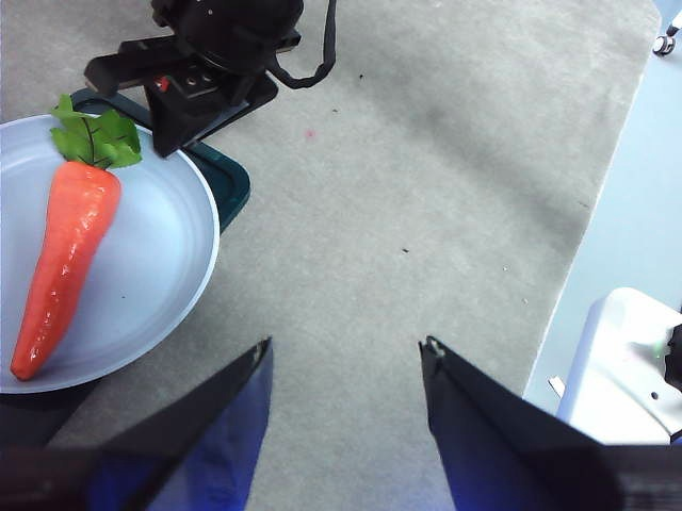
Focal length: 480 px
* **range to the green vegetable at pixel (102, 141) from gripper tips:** 286 mm
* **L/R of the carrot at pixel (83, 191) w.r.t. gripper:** left
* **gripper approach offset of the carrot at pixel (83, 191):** 200 mm
